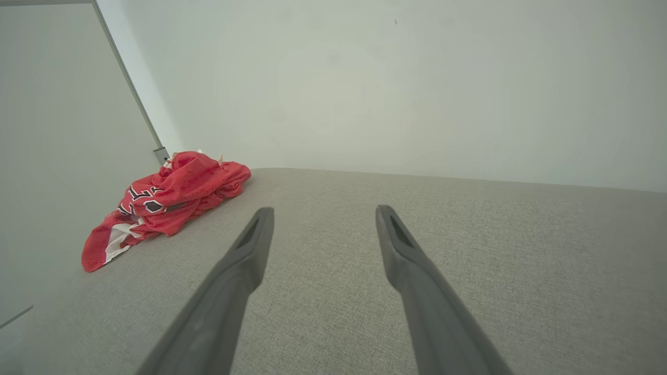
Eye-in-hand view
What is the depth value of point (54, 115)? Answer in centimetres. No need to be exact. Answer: roughly 75 centimetres
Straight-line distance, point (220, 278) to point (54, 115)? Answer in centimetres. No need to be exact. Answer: roughly 114 centimetres
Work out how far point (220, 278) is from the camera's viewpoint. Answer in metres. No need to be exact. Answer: roughly 0.07 metres
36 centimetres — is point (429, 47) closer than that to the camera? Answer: no
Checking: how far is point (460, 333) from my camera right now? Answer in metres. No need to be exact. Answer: roughly 0.06 metres
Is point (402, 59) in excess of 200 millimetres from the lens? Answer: yes
